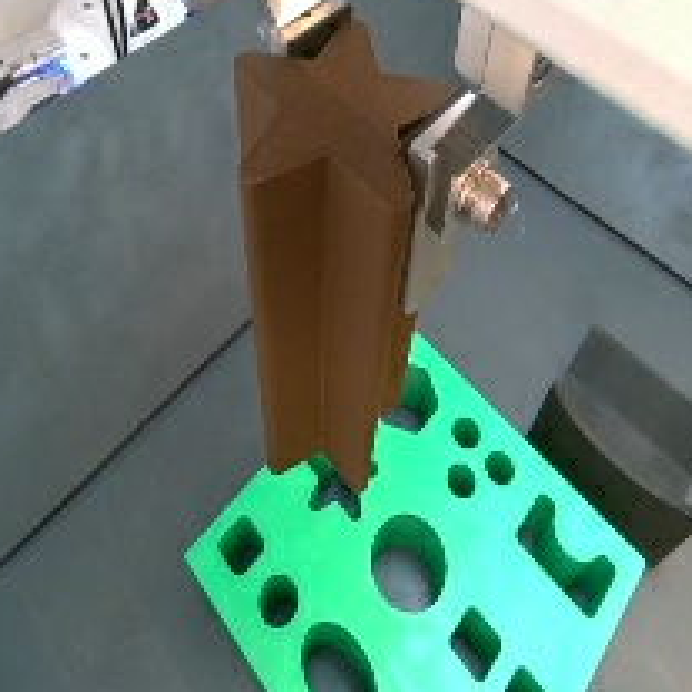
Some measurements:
Input: point (158, 489) further than 13 inches from cam
A. No
B. Yes
Output: B.
Input: I want the one farther from the camera, point (225, 195) or point (45, 349).
A. point (225, 195)
B. point (45, 349)
Output: A.
Input: What's the distance to point (95, 620) from the camera position?
A. 55.6 inches
B. 36.0 inches
C. 23.3 inches
D. 15.1 inches
Output: D.
Input: What's the z-distance of point (429, 583) from the camera?
A. 9.3 inches
B. 15.8 inches
Output: B.
Input: Find the real distance, not the image one, between point (429, 583) and point (95, 620).
A. 6.0 inches
B. 9.9 inches
C. 3.7 inches
Output: B.
Input: Distance, point (158, 489) to point (111, 463)?
A. 1.9 inches
B. 3.4 inches
Output: A.
